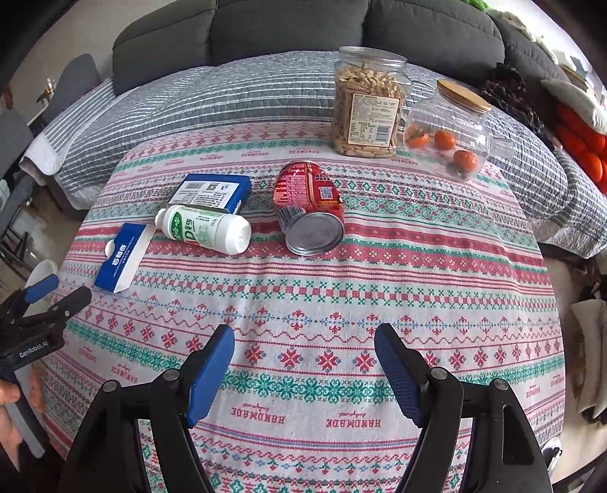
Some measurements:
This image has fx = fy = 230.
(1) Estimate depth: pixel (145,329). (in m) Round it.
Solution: 0.18 meters
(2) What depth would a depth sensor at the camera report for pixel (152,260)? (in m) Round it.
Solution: 0.22 meters
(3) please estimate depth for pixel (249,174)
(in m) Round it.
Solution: 0.28 meters
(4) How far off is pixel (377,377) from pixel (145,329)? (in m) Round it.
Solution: 0.21 meters
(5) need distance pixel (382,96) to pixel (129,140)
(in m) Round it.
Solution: 0.54 meters
